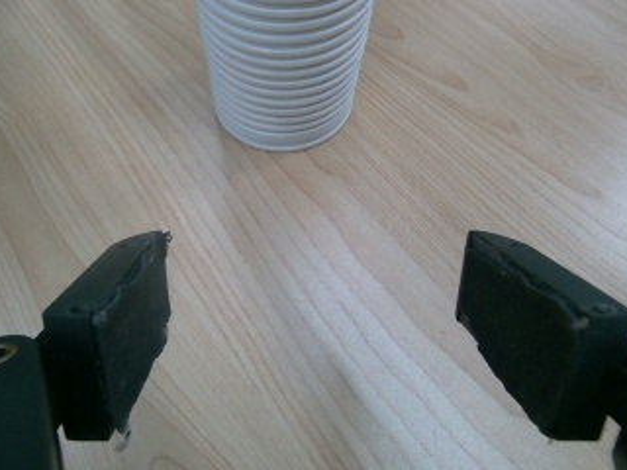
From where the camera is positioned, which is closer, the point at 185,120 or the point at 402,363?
the point at 402,363

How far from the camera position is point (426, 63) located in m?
0.24

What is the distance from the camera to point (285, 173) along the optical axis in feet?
0.67

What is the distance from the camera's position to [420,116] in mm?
225

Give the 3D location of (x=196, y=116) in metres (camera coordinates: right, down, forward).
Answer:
(-0.060, -0.061, 0.216)

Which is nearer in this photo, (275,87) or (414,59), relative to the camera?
(275,87)

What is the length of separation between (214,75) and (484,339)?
0.15 metres

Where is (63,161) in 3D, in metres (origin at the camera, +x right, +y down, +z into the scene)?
(-0.123, -0.036, 0.199)

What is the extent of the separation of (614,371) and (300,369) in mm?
113

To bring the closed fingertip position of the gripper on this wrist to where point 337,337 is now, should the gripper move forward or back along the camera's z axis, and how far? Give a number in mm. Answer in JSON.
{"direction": "forward", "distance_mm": 60}

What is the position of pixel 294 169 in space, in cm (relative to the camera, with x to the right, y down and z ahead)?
(-0.9, -3.2, 20.6)

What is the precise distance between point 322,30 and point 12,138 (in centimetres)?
16.5

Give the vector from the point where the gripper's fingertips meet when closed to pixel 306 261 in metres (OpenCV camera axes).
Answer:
(-0.003, 0.005, 0.073)

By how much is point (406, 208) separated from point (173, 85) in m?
0.14

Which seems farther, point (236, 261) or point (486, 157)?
point (486, 157)

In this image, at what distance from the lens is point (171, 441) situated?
0.15m

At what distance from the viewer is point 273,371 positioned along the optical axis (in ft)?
0.54

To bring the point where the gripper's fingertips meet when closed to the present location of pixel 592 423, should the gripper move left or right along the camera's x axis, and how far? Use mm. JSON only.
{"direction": "right", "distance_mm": 46}

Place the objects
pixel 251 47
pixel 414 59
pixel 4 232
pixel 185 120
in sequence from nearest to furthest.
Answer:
pixel 251 47 < pixel 4 232 < pixel 185 120 < pixel 414 59

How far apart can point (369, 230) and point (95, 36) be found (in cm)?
19.4

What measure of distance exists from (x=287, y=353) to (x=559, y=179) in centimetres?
15.5

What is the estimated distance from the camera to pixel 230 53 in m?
0.16

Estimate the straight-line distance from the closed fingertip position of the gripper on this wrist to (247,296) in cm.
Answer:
7.2

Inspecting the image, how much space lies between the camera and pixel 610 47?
25.6 centimetres

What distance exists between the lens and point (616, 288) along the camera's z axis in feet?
0.63

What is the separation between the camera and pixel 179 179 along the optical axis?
0.20 m

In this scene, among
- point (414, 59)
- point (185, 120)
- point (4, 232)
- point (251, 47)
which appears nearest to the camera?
point (251, 47)
